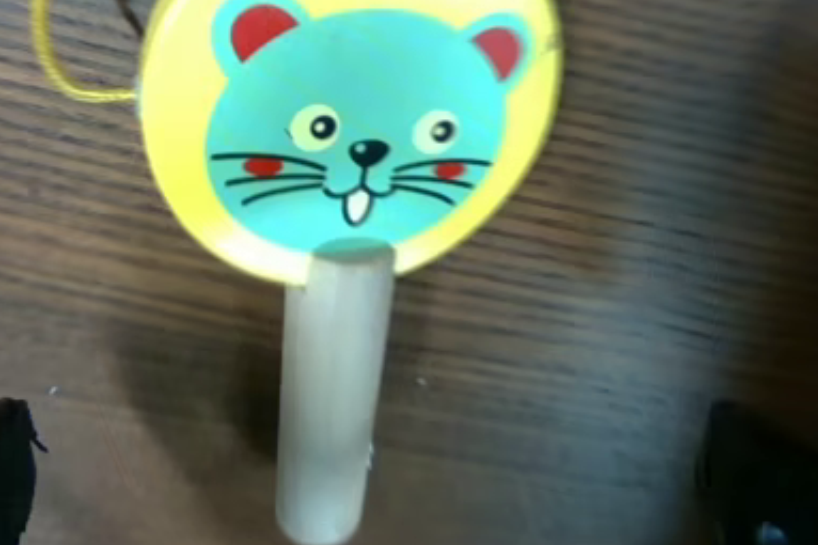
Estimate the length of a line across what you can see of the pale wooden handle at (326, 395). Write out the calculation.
Real size ≈ 1.4 cm
Endpoints: (283, 390), (376, 402)
Size in pixels = √((376 - 283)² + (402 - 390)²) = 94 px
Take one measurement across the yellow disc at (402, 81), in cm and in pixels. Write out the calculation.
Real size ≈ 4.9 cm
Endpoints: (142, 81), (558, 81)
Size in pixels = 558 - 142 = 416 px
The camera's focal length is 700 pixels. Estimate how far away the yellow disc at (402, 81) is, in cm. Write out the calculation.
Depth = focal length · real size / size in pixels = 700 · 4.9 / 416 = 8.2 cm
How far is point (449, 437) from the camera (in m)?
0.12
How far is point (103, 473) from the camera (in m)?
0.13
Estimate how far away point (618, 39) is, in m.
0.10
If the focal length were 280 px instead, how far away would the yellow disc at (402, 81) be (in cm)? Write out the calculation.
Depth = focal length · real size / size in pixels = 280 · 4.9 / 416 = 3.3 cm
